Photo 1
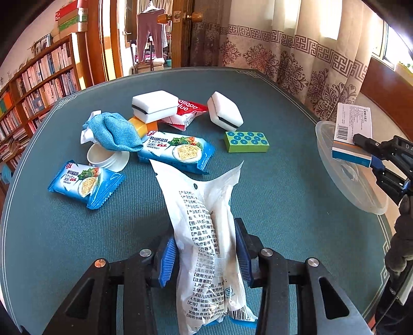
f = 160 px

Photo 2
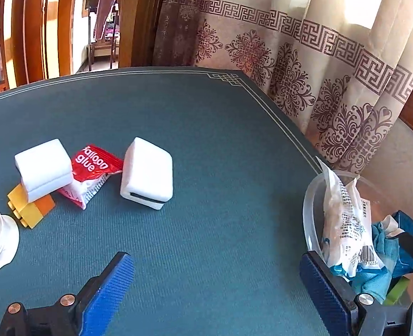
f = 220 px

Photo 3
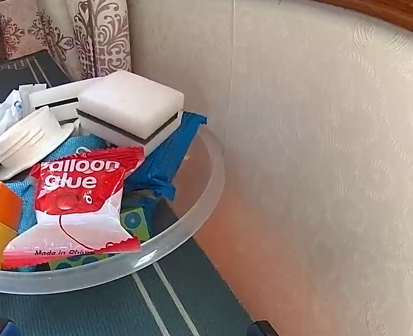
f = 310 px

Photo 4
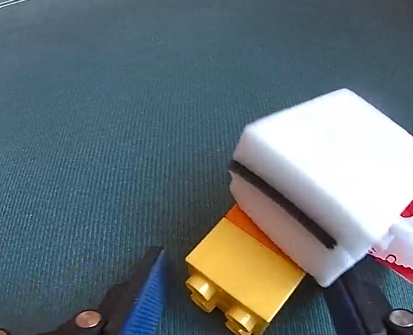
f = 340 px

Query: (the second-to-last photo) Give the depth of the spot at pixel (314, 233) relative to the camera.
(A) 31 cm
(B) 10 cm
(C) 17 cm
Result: C
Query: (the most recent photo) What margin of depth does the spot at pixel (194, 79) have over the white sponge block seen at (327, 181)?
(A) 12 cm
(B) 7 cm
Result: A
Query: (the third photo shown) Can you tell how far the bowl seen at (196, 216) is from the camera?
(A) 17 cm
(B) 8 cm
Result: A
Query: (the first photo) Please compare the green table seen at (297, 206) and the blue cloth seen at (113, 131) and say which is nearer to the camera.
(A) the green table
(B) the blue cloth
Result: B
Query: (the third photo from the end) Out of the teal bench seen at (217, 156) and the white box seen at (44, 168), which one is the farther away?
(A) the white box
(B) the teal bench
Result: B
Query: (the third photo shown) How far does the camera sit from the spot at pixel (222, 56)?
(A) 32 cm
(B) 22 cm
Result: B
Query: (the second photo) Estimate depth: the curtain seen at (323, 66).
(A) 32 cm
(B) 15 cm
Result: A
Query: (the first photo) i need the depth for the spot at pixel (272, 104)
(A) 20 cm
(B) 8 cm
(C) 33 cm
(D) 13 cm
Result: C
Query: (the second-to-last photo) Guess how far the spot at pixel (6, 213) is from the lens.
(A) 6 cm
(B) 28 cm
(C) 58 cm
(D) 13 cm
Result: D
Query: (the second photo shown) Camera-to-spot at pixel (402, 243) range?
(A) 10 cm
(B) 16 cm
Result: B
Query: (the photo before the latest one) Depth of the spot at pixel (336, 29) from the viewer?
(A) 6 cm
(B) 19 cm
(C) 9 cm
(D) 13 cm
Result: D
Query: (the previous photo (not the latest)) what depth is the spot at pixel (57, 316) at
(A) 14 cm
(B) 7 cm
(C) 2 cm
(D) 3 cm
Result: A
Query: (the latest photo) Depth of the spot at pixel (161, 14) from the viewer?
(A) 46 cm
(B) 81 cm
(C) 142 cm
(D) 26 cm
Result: D
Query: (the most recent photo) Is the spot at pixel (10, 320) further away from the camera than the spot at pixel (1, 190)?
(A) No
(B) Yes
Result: A
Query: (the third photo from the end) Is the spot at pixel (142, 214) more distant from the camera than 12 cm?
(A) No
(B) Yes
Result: B
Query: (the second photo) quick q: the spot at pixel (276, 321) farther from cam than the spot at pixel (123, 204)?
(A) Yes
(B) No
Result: B
